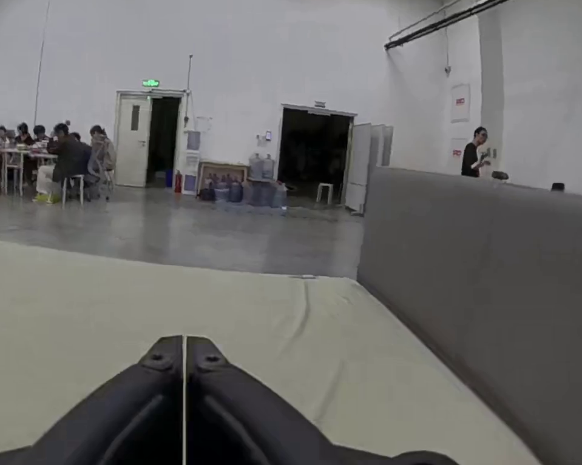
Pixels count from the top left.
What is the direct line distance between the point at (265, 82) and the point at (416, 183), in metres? About 6.369 m.
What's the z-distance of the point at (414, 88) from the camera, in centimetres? Somewhere near 755.6 cm.
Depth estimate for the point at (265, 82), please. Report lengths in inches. It's 266.4 in away.
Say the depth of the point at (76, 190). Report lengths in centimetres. Estimated at 457.3 cm.
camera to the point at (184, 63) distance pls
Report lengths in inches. Roughly 246.5 in.
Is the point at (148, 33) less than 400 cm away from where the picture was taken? No
